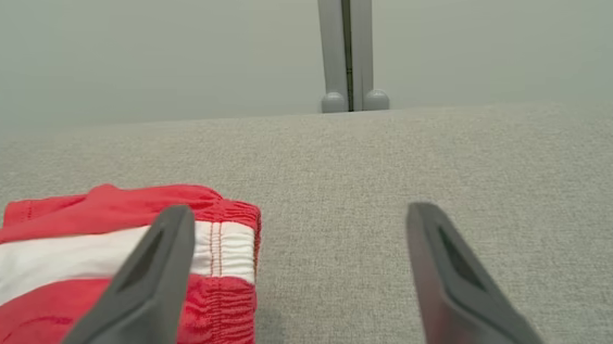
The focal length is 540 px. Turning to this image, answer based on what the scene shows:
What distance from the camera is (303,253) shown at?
1.061 ft

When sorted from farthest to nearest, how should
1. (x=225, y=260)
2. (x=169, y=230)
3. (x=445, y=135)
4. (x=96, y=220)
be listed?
(x=445, y=135) → (x=96, y=220) → (x=225, y=260) → (x=169, y=230)

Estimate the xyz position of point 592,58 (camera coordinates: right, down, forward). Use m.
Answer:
(0.423, -0.168, 0.811)

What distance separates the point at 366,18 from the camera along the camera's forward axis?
2.696 ft

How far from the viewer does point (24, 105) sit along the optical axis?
0.948 m

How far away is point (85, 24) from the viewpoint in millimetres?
865

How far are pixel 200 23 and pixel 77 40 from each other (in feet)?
0.711

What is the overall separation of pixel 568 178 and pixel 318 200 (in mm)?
169

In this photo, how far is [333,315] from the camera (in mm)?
281

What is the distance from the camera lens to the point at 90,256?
8.49 inches

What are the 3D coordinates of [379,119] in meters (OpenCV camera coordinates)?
(0.067, -0.047, 0.490)

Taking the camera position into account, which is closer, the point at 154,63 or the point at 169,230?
the point at 169,230

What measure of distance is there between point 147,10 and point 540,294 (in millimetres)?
749

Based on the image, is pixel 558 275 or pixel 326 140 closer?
pixel 558 275

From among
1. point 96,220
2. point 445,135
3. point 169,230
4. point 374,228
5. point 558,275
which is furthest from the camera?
point 445,135

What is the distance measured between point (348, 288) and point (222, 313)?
103mm

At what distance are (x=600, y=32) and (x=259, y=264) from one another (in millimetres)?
704

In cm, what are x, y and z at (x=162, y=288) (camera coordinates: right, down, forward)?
(-2.3, 1.9, 8.6)

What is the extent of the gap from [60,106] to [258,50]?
0.381 m

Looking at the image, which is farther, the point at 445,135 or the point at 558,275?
the point at 445,135

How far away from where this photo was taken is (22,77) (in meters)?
0.922

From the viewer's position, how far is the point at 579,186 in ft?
1.186

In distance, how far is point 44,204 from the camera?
36.3 centimetres
